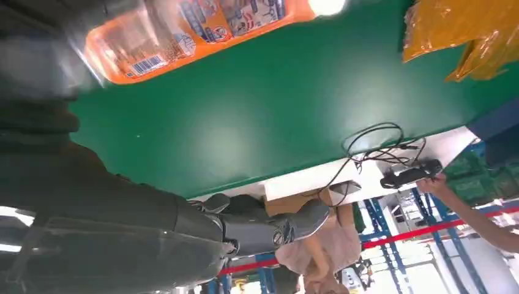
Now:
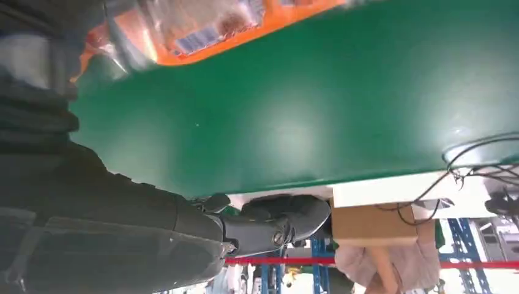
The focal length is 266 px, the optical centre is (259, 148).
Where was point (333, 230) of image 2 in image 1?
hidden
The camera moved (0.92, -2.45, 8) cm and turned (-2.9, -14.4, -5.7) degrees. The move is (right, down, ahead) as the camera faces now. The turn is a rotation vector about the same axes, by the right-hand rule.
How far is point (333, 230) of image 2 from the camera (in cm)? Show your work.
In image 1: hidden, so can't triangulate
Depth by eye: about 74.2 cm
